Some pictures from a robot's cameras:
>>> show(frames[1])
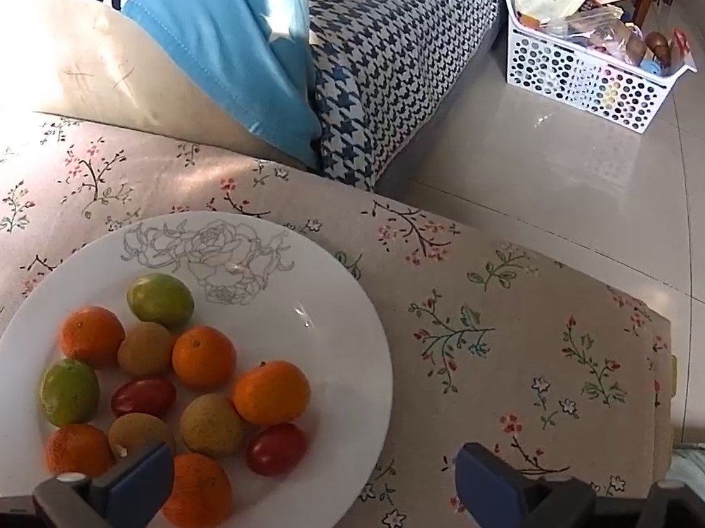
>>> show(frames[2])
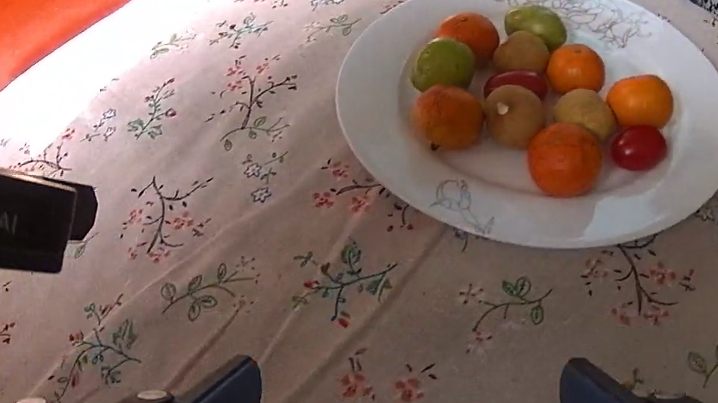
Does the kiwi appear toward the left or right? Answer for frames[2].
right
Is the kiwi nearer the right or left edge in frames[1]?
left
